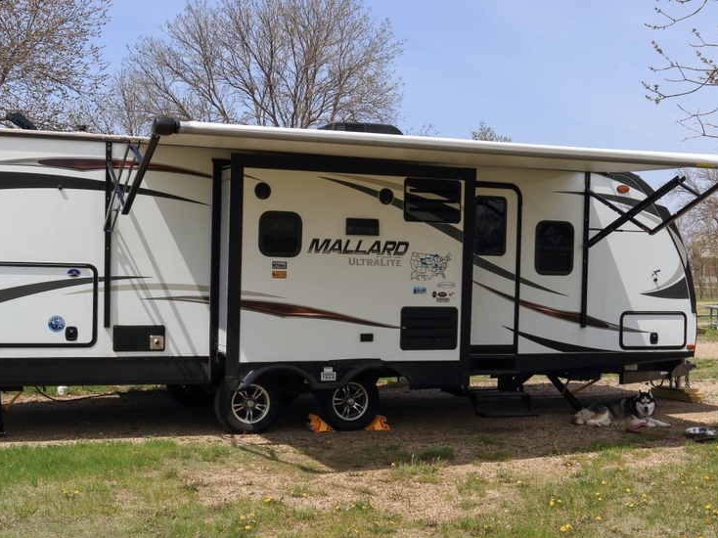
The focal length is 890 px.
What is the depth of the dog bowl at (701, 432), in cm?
937.5
